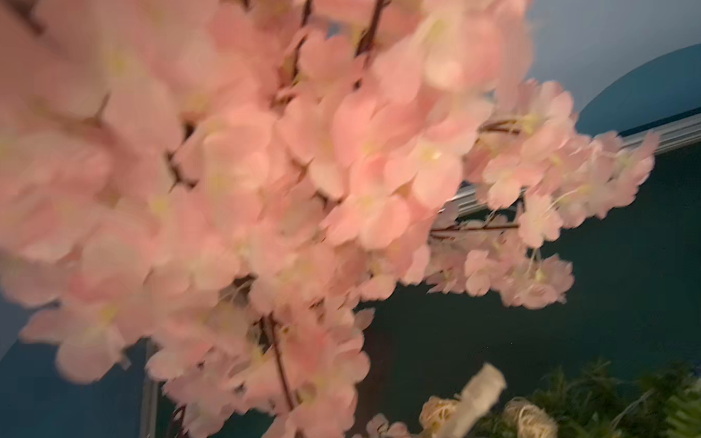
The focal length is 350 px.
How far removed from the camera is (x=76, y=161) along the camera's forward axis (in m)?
0.106

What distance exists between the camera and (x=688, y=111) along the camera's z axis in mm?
581

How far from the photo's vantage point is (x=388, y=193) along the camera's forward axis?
0.475 ft

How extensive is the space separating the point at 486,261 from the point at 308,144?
173mm

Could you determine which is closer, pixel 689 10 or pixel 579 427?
pixel 579 427

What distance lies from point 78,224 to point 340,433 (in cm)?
15.7

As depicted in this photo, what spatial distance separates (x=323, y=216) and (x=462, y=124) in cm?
8.3

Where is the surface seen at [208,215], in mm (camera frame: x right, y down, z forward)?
(-53, 0, 136)

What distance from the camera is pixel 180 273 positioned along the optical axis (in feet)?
0.518

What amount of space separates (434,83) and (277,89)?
2.87 inches

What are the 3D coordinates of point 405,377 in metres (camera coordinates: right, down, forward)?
(0.079, 0.212, 0.479)

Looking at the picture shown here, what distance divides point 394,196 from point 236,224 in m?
0.065

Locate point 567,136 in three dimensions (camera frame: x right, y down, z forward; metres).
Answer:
(0.135, -0.047, 0.209)

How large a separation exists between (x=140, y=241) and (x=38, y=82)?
0.055 meters

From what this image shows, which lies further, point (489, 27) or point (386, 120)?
point (386, 120)

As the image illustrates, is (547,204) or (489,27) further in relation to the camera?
(547,204)

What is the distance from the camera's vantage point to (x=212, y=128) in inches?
5.00

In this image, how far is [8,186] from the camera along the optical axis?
0.104 m

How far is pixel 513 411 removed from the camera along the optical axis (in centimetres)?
28.3

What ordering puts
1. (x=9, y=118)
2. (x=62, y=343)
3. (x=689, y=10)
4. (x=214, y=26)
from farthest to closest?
1. (x=689, y=10)
2. (x=62, y=343)
3. (x=214, y=26)
4. (x=9, y=118)

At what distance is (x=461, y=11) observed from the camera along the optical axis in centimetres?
9.7

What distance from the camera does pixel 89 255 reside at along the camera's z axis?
0.445ft

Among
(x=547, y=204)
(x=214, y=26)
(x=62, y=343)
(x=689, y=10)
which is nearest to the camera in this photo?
(x=214, y=26)
